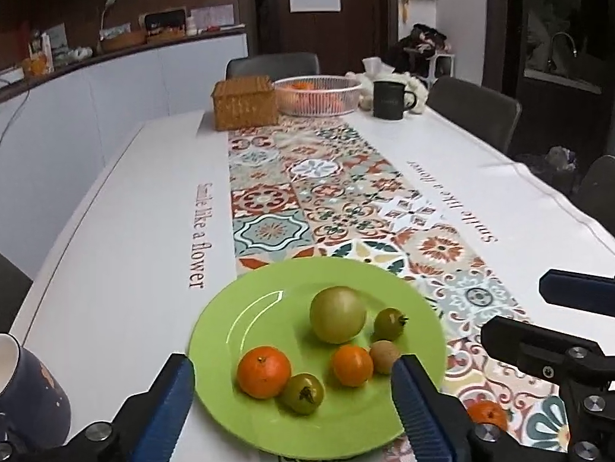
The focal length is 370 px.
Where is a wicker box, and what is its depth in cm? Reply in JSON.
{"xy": [245, 102], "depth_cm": 82.1}
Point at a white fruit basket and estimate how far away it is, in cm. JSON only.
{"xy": [318, 95], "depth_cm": 85.9}
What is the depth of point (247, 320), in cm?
34.0
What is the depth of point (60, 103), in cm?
127.2
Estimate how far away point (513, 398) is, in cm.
25.8
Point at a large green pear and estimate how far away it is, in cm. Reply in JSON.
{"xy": [337, 315], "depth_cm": 29.4}
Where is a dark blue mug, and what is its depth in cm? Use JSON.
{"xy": [6, 395], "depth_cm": 18.9}
